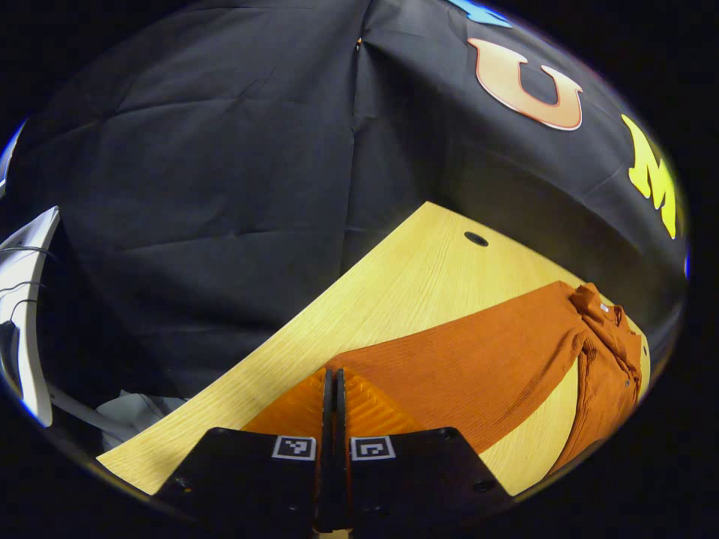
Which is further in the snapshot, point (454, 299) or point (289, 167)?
point (289, 167)

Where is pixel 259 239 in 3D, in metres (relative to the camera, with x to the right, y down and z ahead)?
(-0.213, -0.075, 0.477)

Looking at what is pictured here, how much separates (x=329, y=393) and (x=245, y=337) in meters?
0.597

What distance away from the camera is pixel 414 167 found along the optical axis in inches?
20.44

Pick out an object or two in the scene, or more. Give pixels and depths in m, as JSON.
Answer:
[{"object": "table", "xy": [387, 299], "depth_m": 0.221}]

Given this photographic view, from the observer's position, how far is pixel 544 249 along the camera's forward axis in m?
0.451

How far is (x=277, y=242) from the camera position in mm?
506

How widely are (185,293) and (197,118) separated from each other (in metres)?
0.420

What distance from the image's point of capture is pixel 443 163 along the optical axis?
18.92 inches

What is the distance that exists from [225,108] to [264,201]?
0.239m

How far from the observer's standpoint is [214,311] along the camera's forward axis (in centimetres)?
50.0

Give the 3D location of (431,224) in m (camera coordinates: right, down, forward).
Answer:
(0.132, -0.092, 0.416)

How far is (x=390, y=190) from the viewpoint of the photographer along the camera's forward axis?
56.1cm

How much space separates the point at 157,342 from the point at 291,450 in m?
0.658

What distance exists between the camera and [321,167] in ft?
1.545

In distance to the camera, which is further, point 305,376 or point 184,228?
point 184,228

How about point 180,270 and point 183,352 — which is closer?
point 180,270

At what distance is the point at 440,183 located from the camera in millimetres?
516
